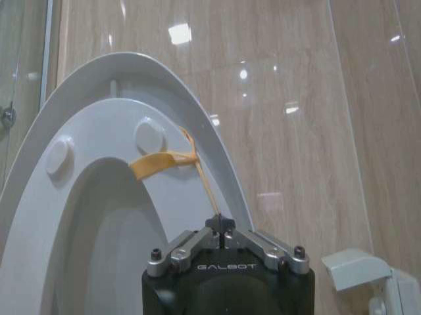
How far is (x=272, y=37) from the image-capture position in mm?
696

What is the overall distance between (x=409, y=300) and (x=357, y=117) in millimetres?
337

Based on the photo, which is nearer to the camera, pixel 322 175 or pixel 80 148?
pixel 80 148

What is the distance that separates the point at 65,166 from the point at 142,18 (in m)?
0.710

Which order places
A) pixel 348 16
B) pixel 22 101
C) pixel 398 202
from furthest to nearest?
pixel 22 101 → pixel 348 16 → pixel 398 202

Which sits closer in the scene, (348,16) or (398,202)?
(398,202)

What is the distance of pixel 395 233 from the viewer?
1.615 ft

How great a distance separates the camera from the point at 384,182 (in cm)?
52.8

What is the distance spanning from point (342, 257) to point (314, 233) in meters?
0.071

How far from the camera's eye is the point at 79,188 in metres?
0.253

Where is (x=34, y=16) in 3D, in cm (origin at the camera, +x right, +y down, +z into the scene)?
(-73.0, -44.2, 87.6)

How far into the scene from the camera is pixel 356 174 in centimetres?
55.1

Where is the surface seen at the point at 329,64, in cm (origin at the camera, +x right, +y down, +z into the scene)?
(34.8, -21.3, 63.1)

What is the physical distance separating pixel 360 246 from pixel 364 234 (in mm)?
25

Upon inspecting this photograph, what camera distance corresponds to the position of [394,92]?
1.652 ft

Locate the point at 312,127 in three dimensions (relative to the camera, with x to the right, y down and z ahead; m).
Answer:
(0.283, -0.070, 0.606)

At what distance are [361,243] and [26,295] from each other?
64.1 centimetres

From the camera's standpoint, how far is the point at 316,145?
59.3 cm

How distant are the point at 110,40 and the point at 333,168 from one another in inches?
33.56

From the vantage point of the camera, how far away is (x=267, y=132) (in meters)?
0.634

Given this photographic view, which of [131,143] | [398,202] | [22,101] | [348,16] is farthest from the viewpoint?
[22,101]

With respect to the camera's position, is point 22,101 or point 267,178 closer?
point 267,178

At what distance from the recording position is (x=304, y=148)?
59.9cm
